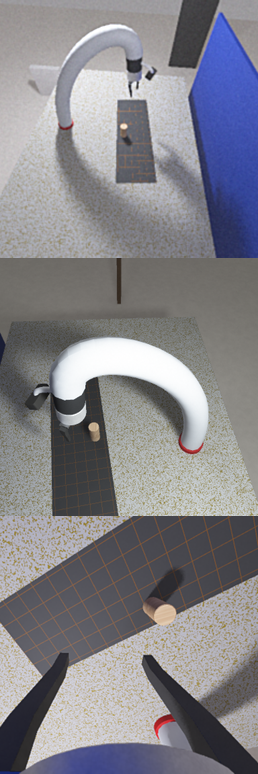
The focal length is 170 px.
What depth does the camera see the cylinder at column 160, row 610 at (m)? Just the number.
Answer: 0.303
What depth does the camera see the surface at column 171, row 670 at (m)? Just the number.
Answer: 0.456
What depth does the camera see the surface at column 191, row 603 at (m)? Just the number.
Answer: 0.395
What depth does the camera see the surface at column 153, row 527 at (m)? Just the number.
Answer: 0.324
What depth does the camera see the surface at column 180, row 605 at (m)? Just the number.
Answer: 0.392
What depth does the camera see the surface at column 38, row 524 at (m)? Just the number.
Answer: 0.283
